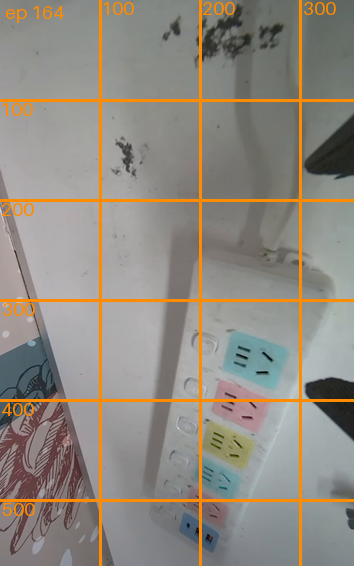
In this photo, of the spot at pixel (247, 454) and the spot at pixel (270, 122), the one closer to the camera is the spot at pixel (270, 122).
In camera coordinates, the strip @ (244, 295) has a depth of 17.3 cm.
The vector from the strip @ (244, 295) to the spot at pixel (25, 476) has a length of 37.6 cm.
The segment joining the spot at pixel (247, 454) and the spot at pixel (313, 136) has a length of 22.3 cm.
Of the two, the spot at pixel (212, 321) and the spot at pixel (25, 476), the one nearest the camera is the spot at pixel (212, 321).
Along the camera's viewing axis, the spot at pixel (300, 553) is 26.7 cm out.
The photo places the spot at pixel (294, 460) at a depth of 23.6 cm.
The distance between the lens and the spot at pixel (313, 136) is 15.7 cm.
